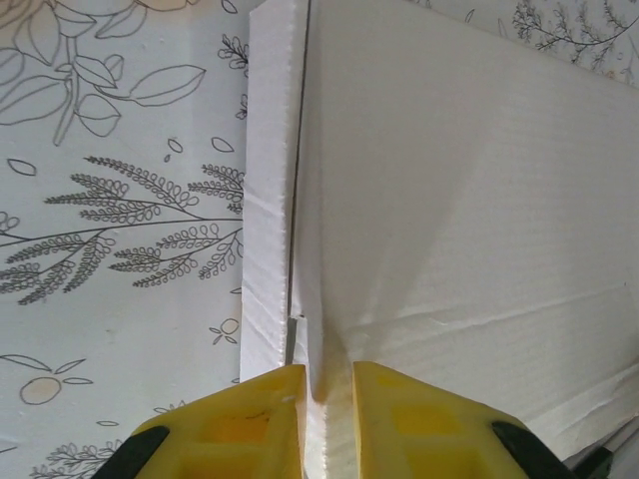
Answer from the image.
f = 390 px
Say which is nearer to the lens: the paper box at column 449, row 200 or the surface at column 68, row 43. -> surface at column 68, row 43
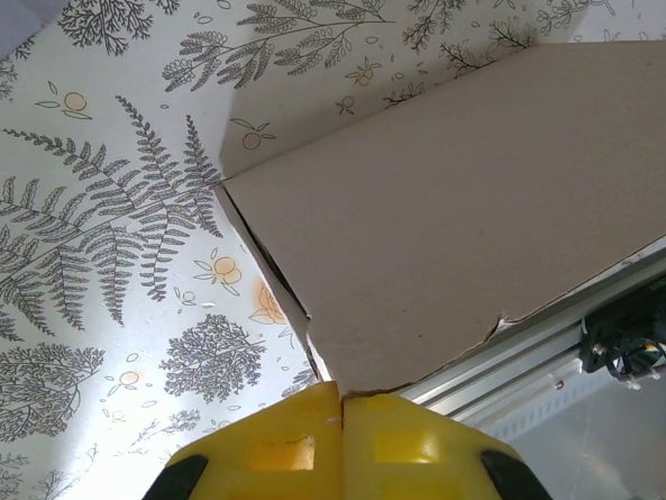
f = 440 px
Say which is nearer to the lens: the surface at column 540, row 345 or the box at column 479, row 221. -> box at column 479, row 221
